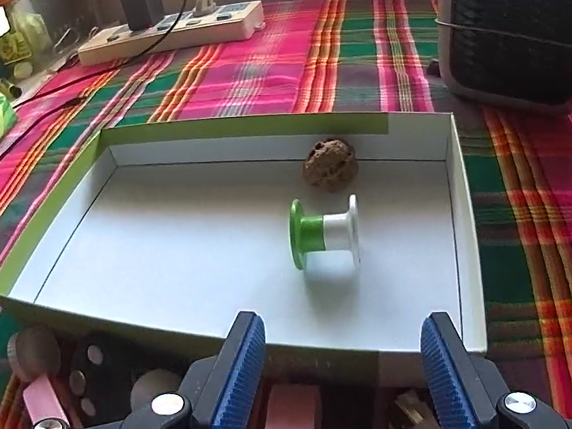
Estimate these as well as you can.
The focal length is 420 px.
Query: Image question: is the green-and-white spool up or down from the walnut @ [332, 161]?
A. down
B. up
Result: A. down
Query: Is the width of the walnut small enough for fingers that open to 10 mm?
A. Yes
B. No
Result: B. No
